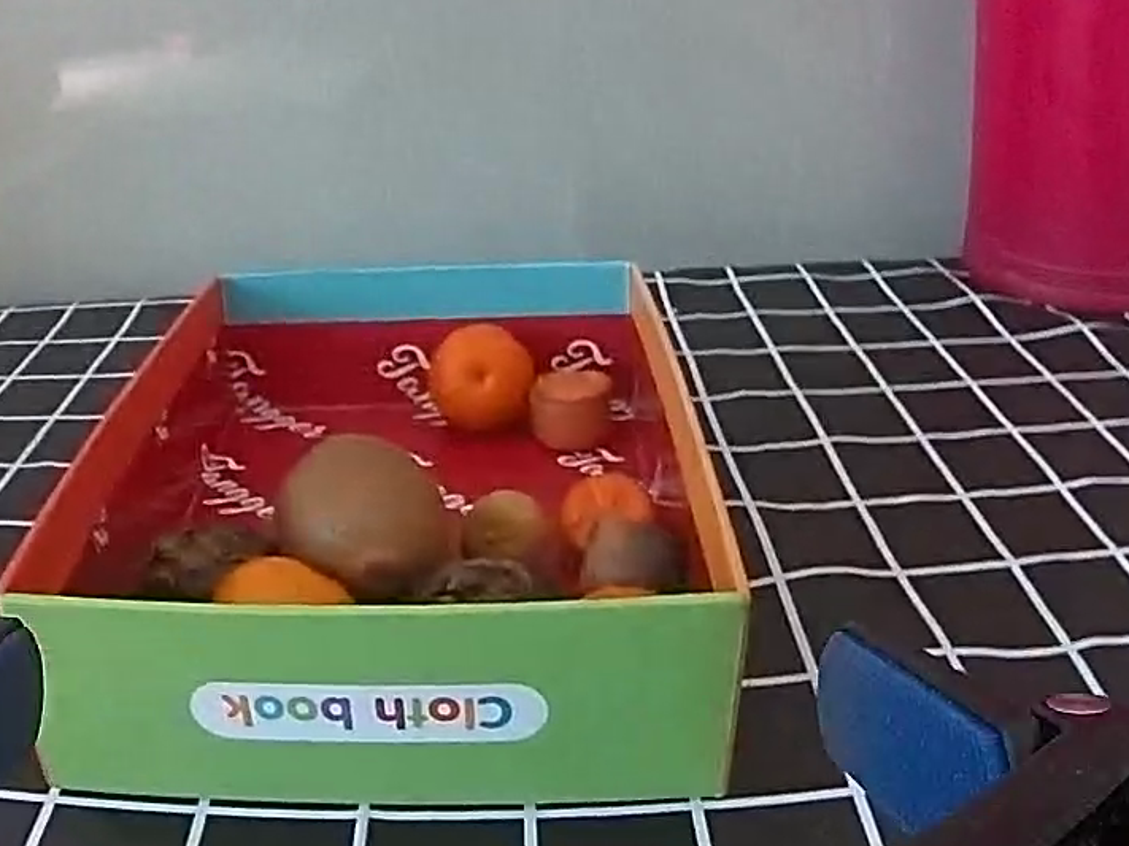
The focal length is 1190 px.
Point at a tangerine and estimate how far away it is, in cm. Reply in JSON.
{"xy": [483, 375], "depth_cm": 43.7}
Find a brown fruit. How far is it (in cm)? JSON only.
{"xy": [359, 511], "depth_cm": 31.9}
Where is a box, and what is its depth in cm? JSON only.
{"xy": [483, 705], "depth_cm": 24.9}
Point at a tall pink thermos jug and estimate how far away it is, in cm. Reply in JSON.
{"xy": [1101, 10], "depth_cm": 49.1}
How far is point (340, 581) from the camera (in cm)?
31.1
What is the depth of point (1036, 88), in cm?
52.5
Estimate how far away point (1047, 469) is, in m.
0.394
